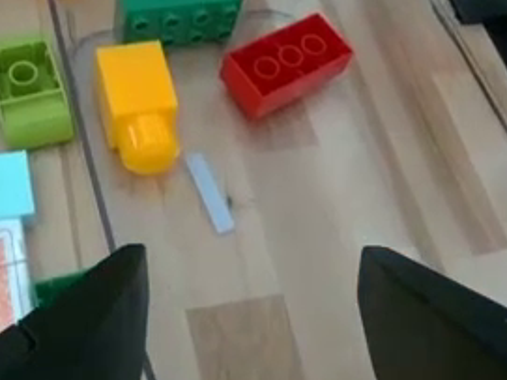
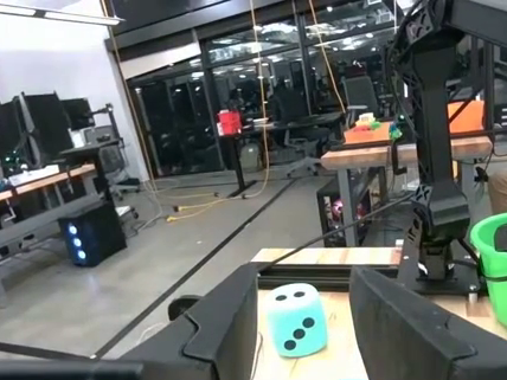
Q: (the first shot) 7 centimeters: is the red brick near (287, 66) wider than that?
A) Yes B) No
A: B
